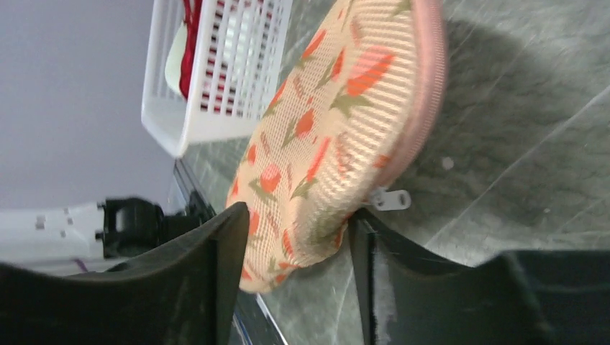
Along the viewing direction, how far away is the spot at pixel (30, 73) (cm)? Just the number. 55
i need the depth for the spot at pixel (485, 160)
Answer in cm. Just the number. 17
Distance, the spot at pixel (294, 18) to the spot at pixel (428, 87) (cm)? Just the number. 28
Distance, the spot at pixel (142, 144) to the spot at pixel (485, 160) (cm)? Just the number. 71
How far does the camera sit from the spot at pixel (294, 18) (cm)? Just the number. 35
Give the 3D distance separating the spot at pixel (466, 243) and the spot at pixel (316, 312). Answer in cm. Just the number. 16
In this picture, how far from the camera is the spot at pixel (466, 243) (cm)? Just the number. 17
